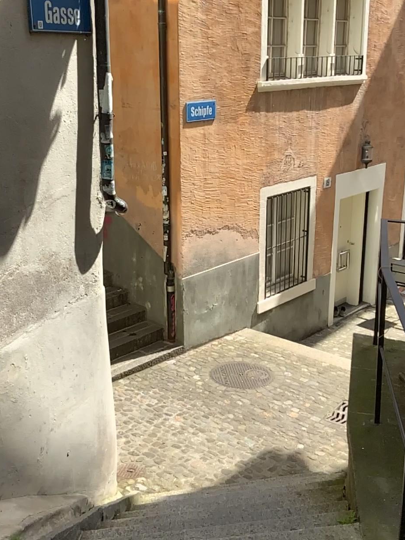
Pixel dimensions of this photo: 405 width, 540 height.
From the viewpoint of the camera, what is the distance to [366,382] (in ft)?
14.4

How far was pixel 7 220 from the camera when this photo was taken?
10.9 feet

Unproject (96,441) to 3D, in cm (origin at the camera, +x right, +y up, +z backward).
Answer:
(-66, -106, -434)

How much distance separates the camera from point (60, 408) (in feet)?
13.0

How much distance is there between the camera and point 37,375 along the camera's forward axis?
3.73 m

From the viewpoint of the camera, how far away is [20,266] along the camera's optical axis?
3490mm

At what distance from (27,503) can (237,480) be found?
1487 millimetres

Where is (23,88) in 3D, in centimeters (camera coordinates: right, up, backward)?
(-84, 86, -330)

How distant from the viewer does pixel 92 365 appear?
4281 millimetres

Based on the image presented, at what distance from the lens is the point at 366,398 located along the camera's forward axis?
4.25 metres

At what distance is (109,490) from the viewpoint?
4.43 m

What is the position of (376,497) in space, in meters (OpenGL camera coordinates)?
(0.83, -1.08, -3.35)

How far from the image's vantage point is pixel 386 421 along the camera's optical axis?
408 centimetres
